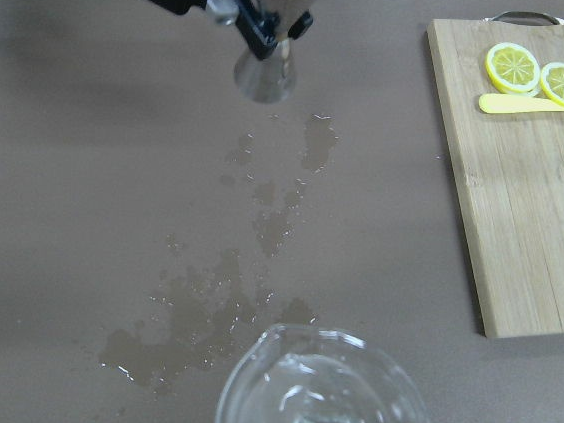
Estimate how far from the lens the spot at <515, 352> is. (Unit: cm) Roughly 41.8 centimetres.
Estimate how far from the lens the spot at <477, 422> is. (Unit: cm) Roughly 39.6 centimetres.
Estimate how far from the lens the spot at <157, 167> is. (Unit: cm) Roughly 41.9 centimetres.
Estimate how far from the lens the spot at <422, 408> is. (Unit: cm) Roughly 39.2 centimetres.
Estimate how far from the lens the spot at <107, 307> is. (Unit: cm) Roughly 37.9 centimetres.
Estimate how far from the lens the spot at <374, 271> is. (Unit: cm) Roughly 42.1 centimetres.
